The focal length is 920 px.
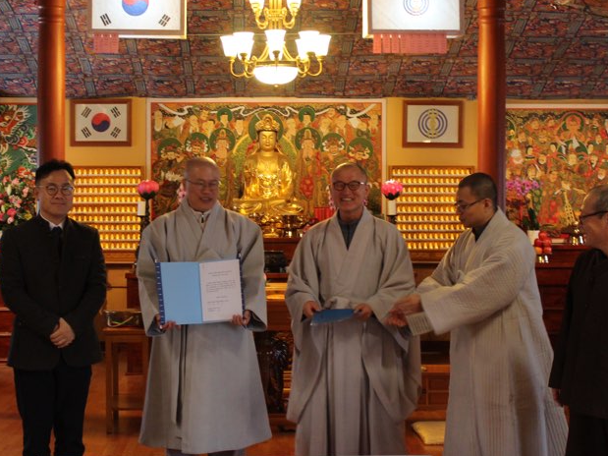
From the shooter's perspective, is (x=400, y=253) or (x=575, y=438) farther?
(x=400, y=253)

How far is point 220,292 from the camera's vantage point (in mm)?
3879

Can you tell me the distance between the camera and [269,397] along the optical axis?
590 cm

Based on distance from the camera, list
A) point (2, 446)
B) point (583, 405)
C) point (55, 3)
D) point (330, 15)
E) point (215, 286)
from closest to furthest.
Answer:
point (583, 405) < point (215, 286) < point (2, 446) < point (55, 3) < point (330, 15)

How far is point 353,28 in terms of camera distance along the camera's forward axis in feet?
31.0

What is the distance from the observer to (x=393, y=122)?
34.6 ft

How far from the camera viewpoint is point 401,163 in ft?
34.5

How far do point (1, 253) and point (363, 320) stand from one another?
5.14ft

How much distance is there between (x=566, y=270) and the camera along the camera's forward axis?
8742mm

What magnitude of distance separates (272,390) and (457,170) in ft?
17.4

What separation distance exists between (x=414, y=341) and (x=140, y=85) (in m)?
6.79

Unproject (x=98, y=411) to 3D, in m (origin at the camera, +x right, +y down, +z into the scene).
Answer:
(-1.42, 1.27, 6.39)

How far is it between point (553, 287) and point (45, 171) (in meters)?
6.06

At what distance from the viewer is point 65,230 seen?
12.7 feet

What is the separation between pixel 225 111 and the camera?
10532 mm

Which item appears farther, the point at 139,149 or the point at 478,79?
the point at 139,149

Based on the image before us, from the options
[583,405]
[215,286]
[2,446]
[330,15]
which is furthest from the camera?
[330,15]

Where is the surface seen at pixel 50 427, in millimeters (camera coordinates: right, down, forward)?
(-1045, 820, 3801)

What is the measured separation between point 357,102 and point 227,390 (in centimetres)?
694

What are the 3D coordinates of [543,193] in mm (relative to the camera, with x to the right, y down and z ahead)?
(2721, -398, 10597)

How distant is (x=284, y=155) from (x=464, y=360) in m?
6.80

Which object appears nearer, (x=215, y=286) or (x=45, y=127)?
(x=215, y=286)

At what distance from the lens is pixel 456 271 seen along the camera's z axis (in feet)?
13.2
